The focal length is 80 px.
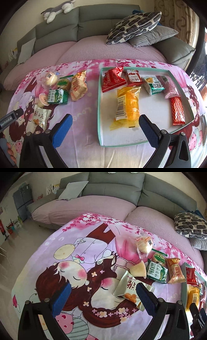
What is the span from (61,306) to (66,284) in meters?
0.032

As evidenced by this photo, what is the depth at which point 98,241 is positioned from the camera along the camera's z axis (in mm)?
238

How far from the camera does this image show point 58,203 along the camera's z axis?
0.658 m

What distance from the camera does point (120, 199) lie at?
0.628m

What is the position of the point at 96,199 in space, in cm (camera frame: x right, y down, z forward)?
(-6.3, -60.2, 60.0)

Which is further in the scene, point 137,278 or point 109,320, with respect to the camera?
point 137,278

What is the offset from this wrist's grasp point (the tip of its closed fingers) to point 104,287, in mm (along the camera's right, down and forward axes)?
(4, 27, 48)

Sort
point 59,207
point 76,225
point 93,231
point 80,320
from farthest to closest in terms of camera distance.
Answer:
point 59,207 > point 76,225 > point 93,231 > point 80,320

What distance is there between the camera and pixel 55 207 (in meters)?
0.601

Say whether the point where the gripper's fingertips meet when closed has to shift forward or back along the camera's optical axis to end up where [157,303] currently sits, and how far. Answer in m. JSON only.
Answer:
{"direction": "back", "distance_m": 0.072}

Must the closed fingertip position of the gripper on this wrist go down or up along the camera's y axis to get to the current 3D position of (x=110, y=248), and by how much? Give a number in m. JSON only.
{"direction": "up", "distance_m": 0.071}

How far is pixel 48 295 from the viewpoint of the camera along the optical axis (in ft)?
0.492

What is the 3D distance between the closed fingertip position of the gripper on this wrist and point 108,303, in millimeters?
67

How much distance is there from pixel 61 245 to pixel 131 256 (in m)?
0.224

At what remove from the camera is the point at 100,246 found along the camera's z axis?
0.230m

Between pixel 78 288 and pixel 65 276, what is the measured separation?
4.6cm

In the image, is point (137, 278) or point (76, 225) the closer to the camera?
point (137, 278)

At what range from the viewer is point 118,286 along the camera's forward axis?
0.174 meters

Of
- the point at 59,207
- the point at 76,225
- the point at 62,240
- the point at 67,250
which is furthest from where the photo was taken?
the point at 59,207

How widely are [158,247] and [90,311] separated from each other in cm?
30.8

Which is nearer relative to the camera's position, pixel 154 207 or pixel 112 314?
pixel 112 314

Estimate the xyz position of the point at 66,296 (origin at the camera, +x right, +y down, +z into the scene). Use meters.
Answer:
(-0.047, 0.045, 0.086)

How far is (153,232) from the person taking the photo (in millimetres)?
325

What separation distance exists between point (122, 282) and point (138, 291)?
0.078 meters

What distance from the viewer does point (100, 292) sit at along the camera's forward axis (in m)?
0.173

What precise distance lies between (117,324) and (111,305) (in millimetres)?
48

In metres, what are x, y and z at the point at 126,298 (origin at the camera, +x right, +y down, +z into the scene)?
(0.050, 0.082, 0.155)
